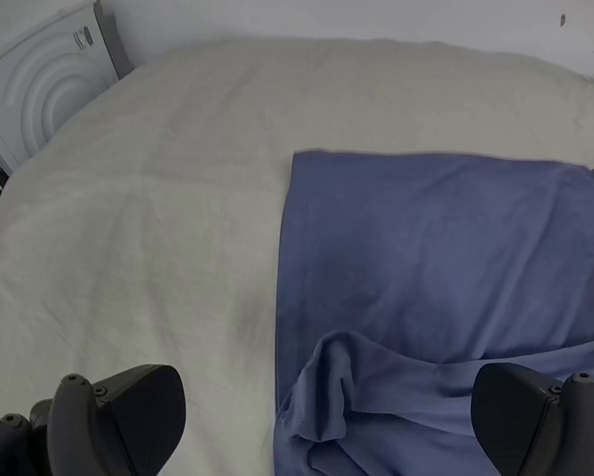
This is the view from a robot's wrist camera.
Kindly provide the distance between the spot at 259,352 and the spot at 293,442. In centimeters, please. 6.8 centimetres
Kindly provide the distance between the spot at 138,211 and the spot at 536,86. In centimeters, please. 79.7 centimetres
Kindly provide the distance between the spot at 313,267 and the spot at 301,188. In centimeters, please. 9.1 centimetres
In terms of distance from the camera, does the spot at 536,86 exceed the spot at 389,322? Yes
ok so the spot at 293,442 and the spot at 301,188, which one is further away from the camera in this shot The spot at 301,188
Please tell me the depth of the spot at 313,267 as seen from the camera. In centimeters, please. 22.7 centimetres
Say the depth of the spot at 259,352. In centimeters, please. 19.4 centimetres
